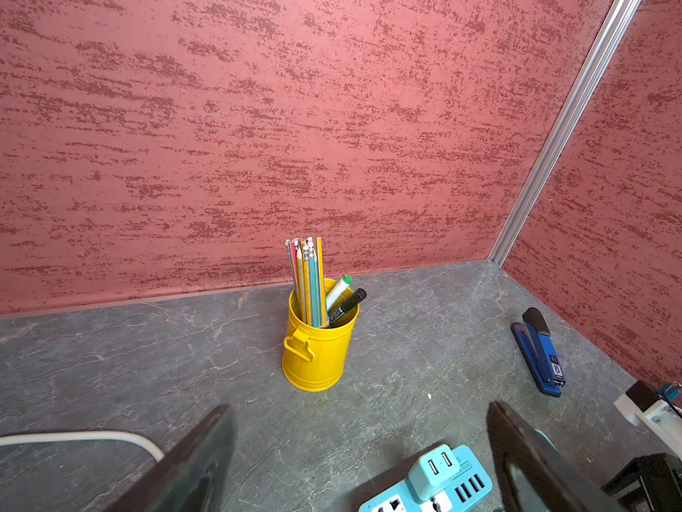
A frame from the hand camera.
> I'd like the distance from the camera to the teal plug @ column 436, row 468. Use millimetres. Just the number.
285
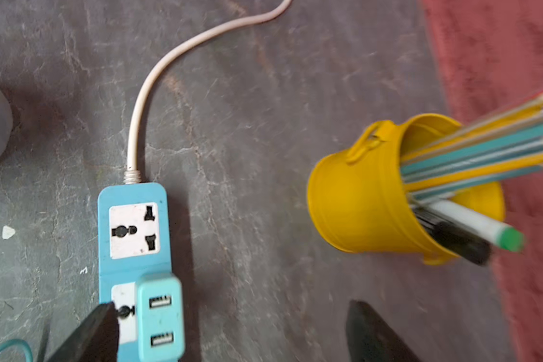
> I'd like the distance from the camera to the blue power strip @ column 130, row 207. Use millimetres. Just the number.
236
